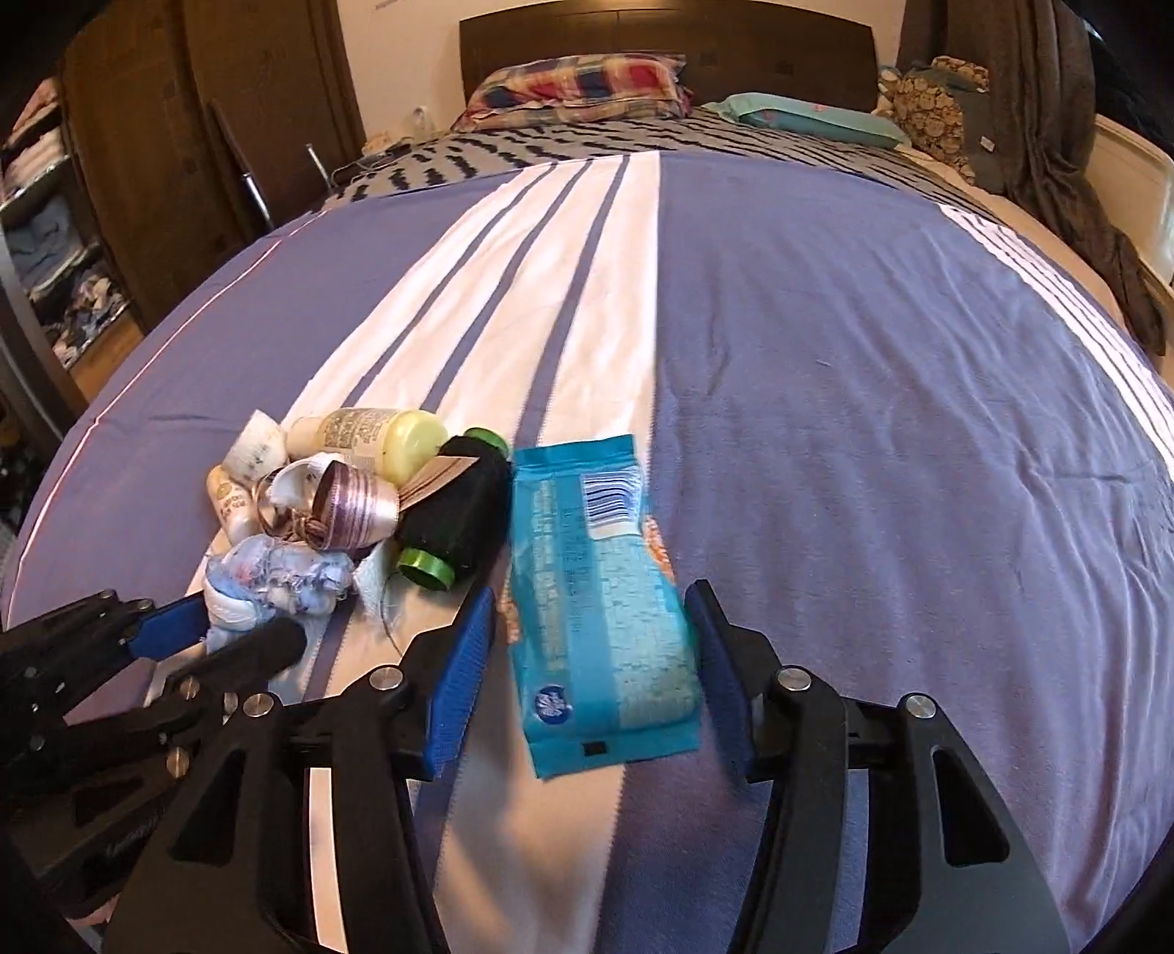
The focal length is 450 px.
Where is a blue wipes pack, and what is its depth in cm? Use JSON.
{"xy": [601, 641], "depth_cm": 9.9}
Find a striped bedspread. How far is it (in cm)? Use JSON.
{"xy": [910, 455], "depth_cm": 14.6}
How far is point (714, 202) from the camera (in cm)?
35.0
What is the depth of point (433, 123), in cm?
129.2
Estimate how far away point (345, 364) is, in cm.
23.8
